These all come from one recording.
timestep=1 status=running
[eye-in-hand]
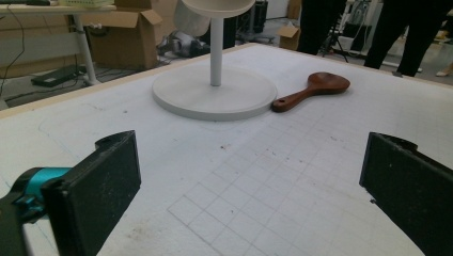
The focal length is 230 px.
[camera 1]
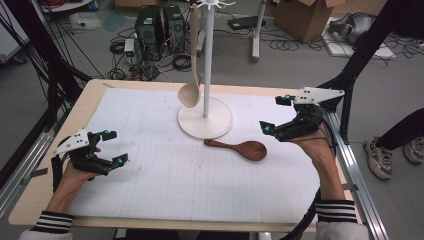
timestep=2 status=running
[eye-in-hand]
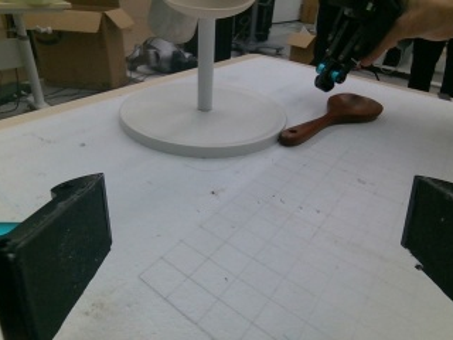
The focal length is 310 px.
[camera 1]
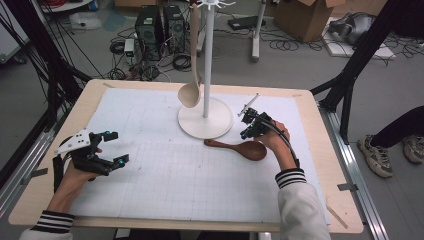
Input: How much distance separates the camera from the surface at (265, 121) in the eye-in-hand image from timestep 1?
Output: 32.7 cm
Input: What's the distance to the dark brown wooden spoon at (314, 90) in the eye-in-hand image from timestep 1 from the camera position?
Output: 40.2 cm
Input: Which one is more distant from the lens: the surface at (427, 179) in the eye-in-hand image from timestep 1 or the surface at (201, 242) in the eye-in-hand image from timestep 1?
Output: The surface at (201, 242) in the eye-in-hand image from timestep 1
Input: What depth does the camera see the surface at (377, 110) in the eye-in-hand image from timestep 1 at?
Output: 38.0 cm
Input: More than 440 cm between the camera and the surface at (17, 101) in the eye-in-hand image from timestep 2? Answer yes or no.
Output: No
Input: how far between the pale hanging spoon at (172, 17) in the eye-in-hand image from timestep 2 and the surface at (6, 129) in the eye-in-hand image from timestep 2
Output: 21.9 cm
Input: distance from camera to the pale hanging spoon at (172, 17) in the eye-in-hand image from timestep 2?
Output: 30.1 cm
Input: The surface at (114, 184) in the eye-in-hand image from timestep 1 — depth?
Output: 7.1 cm
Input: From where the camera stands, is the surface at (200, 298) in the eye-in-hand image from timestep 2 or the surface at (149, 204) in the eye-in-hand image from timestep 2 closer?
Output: The surface at (200, 298) in the eye-in-hand image from timestep 2
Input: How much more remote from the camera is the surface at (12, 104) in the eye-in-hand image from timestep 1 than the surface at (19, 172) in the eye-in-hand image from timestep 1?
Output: 134.4 cm
